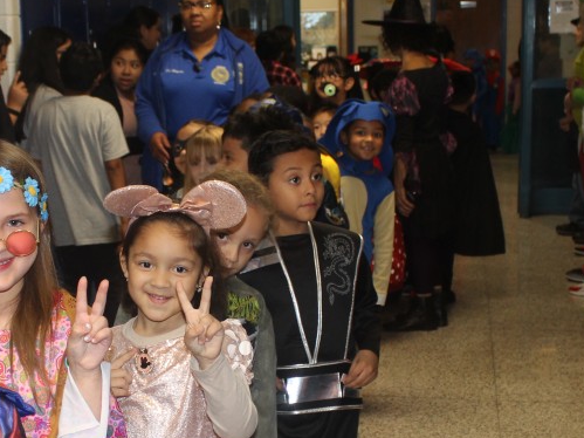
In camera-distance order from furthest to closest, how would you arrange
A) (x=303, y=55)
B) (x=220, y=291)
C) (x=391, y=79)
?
(x=303, y=55), (x=391, y=79), (x=220, y=291)

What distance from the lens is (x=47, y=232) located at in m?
2.28

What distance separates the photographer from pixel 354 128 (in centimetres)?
551

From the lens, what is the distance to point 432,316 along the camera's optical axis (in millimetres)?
6383

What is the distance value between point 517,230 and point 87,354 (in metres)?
7.77

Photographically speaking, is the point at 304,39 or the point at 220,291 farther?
the point at 304,39

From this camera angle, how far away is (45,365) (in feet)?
6.91

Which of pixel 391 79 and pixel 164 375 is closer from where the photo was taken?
pixel 164 375

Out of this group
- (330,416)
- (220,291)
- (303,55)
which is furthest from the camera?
(303,55)

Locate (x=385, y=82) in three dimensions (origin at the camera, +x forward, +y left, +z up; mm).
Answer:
(7418, -568, 837)

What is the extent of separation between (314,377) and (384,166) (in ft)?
9.02

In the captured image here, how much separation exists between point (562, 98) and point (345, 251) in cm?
743

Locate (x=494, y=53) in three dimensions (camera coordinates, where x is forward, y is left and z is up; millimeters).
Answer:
(15769, -2596, 2131)

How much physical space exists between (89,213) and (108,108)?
44 centimetres

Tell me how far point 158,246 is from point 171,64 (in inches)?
142

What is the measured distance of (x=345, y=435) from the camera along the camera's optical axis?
9.70ft

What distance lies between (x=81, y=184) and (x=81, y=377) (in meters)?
2.83

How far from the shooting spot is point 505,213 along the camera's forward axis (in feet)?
33.8

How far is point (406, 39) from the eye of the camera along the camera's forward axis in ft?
21.0

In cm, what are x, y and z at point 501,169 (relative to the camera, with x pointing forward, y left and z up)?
(1370, -235, 55)

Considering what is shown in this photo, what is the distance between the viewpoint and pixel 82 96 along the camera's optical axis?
192 inches

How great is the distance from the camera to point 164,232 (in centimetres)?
229
